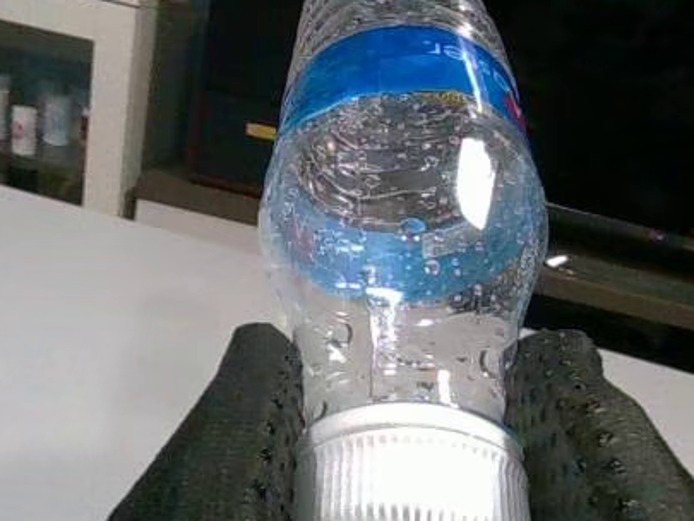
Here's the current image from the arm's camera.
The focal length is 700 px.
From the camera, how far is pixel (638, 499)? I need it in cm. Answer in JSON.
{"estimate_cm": 6.3}
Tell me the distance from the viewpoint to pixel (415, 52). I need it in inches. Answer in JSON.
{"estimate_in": 4.9}
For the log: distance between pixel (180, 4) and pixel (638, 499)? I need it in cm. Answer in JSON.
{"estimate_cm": 121.2}
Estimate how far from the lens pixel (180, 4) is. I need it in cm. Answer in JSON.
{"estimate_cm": 115.2}
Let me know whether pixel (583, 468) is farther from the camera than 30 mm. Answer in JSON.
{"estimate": true}
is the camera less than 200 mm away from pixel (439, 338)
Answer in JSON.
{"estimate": true}
